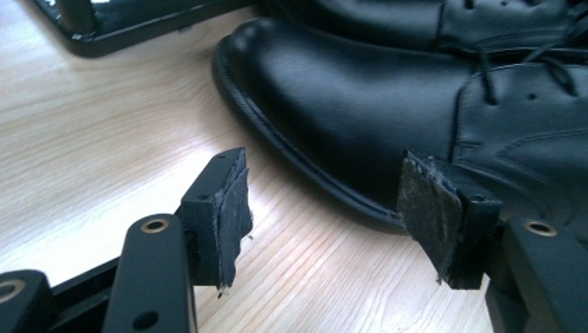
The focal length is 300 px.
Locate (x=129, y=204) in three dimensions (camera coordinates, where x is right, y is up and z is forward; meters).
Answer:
(-0.080, -0.019, 0.147)

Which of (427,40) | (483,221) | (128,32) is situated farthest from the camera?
(427,40)

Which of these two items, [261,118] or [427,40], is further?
[427,40]

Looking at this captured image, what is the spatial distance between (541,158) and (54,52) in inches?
10.58

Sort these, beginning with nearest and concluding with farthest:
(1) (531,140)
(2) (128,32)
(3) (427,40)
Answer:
(1) (531,140)
(2) (128,32)
(3) (427,40)

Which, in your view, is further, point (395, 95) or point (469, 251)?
point (395, 95)

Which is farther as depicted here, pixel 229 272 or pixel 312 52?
pixel 312 52

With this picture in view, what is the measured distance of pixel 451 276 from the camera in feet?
0.258

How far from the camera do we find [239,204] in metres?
0.094

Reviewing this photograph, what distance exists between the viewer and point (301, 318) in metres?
0.151

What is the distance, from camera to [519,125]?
0.524 ft

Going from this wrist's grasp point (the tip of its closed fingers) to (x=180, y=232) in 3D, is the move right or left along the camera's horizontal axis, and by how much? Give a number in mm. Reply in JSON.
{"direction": "left", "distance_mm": 36}

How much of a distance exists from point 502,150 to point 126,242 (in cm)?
17.6

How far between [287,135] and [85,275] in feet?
0.399

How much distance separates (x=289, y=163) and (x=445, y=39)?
135 mm

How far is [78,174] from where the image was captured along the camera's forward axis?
14.5 centimetres

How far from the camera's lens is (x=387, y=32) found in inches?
8.06

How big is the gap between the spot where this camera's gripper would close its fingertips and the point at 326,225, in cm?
7.3

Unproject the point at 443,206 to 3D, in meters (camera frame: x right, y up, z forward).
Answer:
(0.041, -0.011, 0.081)

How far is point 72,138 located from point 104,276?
4.63 inches

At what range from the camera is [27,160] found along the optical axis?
140mm

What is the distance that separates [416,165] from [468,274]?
34 millimetres

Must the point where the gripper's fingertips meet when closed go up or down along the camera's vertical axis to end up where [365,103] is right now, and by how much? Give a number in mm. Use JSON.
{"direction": "up", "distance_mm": 41}

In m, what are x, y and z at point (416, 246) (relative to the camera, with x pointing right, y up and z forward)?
(0.081, -0.052, 0.194)

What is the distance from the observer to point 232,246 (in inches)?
3.42

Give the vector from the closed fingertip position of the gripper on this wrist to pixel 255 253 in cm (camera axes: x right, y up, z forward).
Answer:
(-3.0, -3.9, 4.5)

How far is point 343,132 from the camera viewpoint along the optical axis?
165 millimetres
